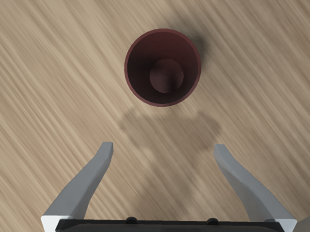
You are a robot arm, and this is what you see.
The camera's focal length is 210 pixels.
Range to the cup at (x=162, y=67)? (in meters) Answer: approximately 0.284 m
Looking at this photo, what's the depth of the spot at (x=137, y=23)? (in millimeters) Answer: approximately 286 mm
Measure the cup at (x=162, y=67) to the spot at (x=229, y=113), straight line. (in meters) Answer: approximately 0.112 m
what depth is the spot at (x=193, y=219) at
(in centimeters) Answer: approximately 30.6 cm
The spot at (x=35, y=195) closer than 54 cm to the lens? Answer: yes
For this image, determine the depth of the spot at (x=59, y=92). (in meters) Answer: approximately 0.308 m
